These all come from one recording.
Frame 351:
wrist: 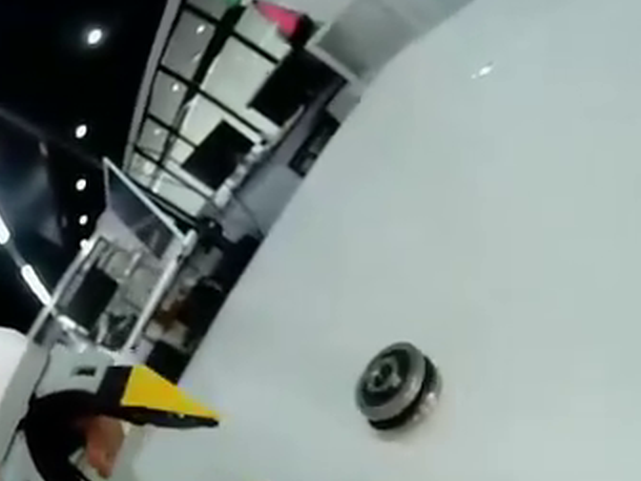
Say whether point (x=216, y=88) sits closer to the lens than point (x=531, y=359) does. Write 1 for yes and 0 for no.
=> 0
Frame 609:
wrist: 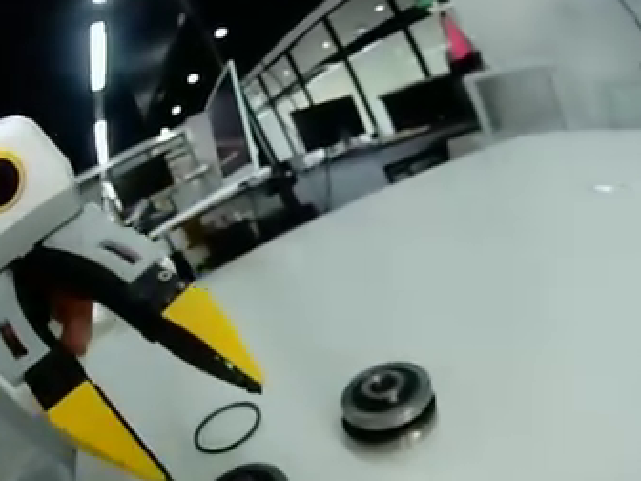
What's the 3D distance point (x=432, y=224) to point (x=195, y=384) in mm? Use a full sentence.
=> Going straight from point (x=432, y=224) to point (x=195, y=384) covers 314 millimeters.
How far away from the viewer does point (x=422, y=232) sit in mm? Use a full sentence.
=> Point (x=422, y=232) lies at roughly 439 millimeters from the camera.
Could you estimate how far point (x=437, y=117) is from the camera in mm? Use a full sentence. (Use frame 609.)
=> The z-distance from the camera to point (x=437, y=117) is 3143 millimeters.
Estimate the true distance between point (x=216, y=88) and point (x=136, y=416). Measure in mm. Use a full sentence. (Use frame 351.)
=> The vector from point (x=216, y=88) to point (x=136, y=416) has a length of 4219 millimeters.
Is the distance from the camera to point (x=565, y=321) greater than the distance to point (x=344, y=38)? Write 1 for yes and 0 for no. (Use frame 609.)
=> 0
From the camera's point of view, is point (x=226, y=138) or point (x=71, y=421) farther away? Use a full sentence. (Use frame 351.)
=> Between point (x=71, y=421) and point (x=226, y=138), the more distant from the lens is point (x=226, y=138).
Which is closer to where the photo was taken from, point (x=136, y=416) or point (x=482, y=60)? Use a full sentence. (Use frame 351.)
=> Comparing point (x=136, y=416) and point (x=482, y=60), the smaller distance from the camera belongs to point (x=136, y=416).
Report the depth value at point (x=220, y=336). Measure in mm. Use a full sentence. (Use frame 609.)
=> Along the camera's viewing axis, point (x=220, y=336) is 145 millimeters out.
